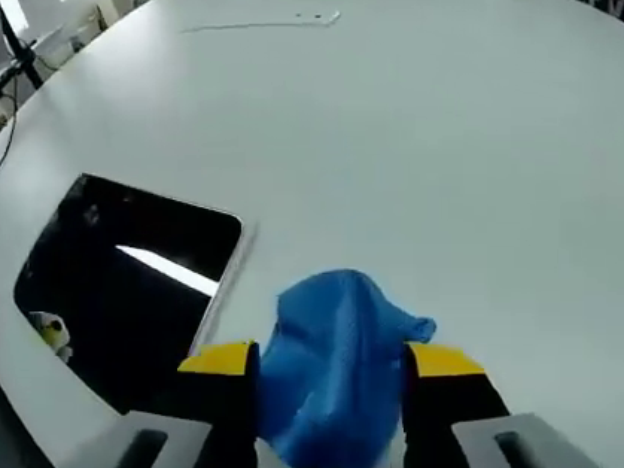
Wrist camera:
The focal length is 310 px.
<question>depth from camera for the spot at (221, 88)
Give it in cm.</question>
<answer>30.4</answer>
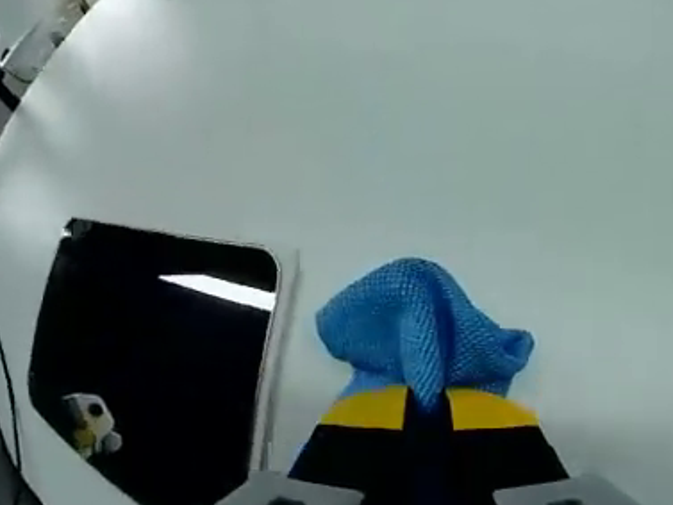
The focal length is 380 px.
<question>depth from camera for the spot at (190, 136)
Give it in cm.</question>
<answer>24.5</answer>
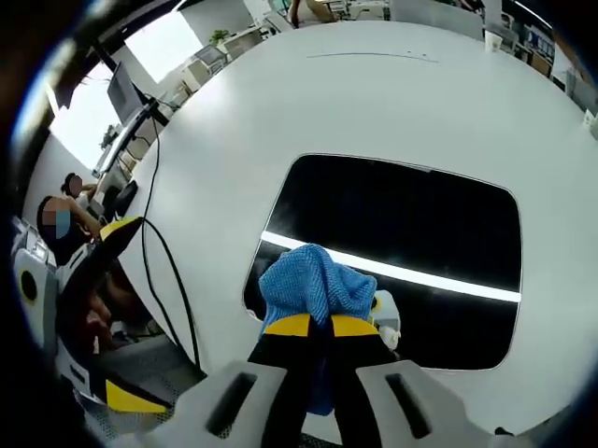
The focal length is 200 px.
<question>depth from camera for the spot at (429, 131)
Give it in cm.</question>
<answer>16.6</answer>
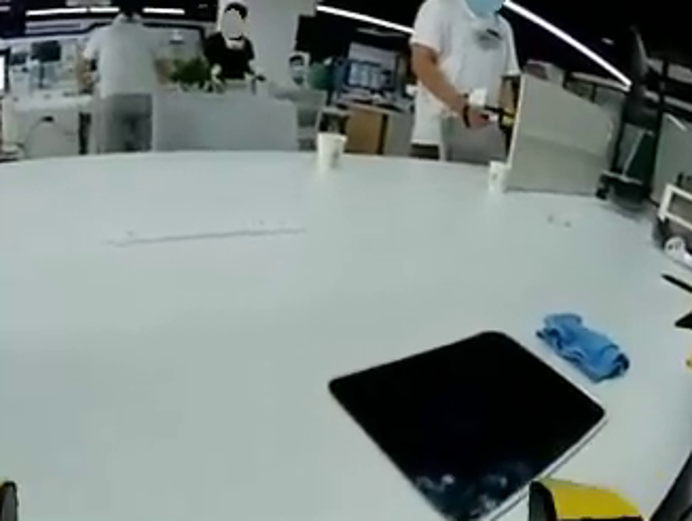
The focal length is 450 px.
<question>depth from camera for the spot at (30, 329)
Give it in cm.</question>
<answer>33.6</answer>
